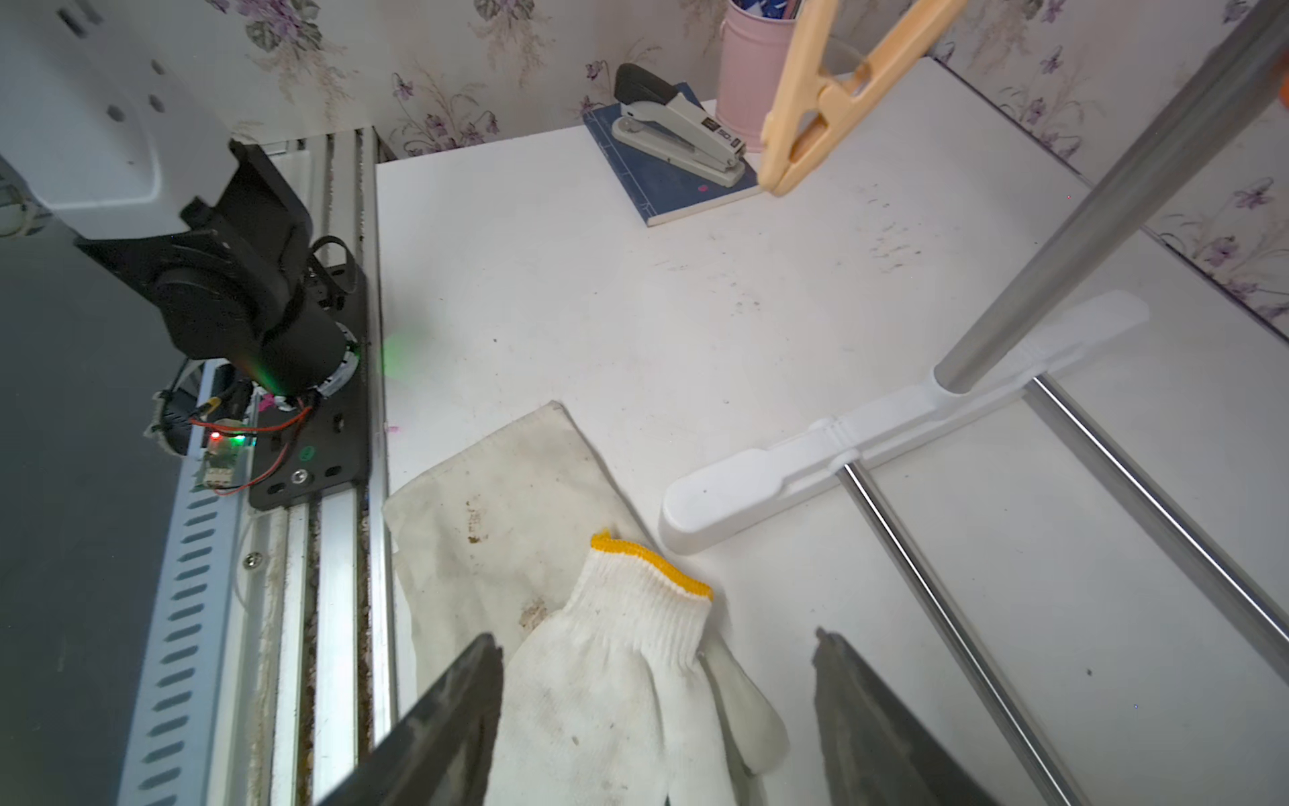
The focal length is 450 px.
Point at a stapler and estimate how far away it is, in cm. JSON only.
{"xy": [705, 149], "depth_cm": 43.8}
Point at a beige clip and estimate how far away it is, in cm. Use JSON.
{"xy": [812, 91], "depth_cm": 13.7}
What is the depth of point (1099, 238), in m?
0.195
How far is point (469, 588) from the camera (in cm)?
25.3
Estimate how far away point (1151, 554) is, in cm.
28.8
